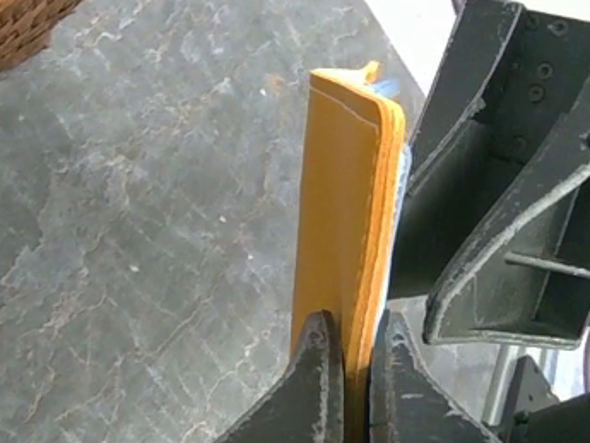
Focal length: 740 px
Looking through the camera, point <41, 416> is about 25.6 cm away.
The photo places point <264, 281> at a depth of 38.3 cm.
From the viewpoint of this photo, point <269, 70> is 49.2 cm away.
